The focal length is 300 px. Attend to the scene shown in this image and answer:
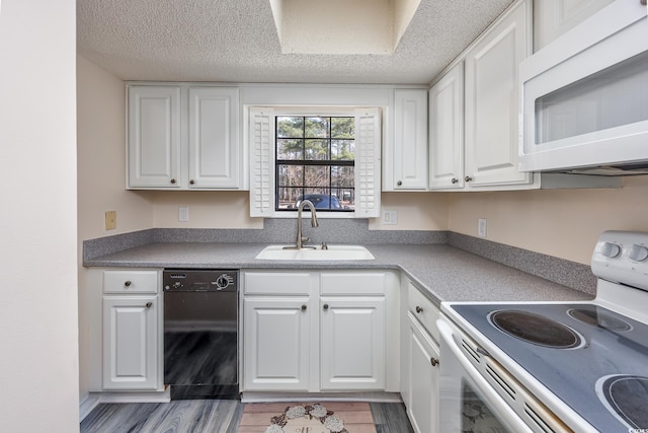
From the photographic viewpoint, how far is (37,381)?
61cm

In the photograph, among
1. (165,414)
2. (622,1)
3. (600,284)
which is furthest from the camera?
(165,414)

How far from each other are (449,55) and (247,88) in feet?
4.27

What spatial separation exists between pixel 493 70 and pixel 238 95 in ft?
5.12

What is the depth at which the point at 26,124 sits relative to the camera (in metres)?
0.59

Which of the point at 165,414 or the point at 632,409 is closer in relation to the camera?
the point at 632,409

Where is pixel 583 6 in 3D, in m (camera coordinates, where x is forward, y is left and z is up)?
(0.89, -0.77, 0.62)

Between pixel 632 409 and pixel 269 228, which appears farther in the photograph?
pixel 269 228

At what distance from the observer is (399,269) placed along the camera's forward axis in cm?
172

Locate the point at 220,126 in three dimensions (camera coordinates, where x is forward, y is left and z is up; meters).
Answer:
(2.09, 0.73, 0.63)

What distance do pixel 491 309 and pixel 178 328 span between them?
63.8 inches

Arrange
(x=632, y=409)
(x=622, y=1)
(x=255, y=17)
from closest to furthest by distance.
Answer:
(x=632, y=409)
(x=622, y=1)
(x=255, y=17)

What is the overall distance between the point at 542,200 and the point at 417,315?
0.80m

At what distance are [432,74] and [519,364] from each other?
1.79 meters

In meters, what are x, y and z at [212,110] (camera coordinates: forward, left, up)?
(2.09, 0.78, 0.74)

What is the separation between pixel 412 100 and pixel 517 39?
95cm

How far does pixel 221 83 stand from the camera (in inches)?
82.0

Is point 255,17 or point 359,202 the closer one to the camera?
point 255,17

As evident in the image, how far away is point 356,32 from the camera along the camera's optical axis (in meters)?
1.67

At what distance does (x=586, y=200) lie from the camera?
1.18 meters

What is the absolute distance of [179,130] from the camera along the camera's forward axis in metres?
2.09

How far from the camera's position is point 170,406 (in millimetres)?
1775

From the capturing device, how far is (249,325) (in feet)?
5.72
